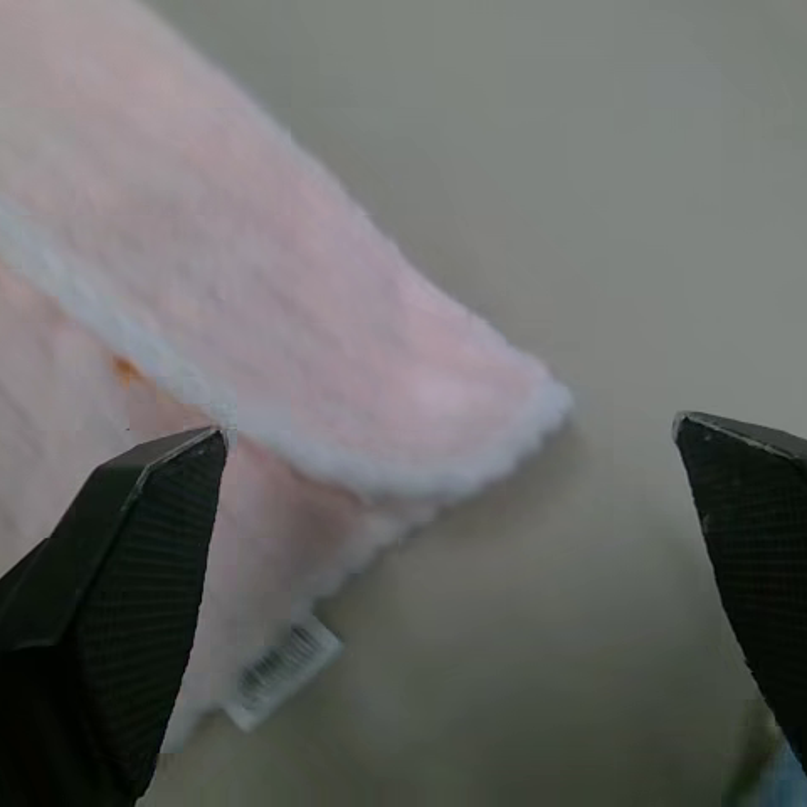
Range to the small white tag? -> 122mm
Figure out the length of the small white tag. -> 23mm
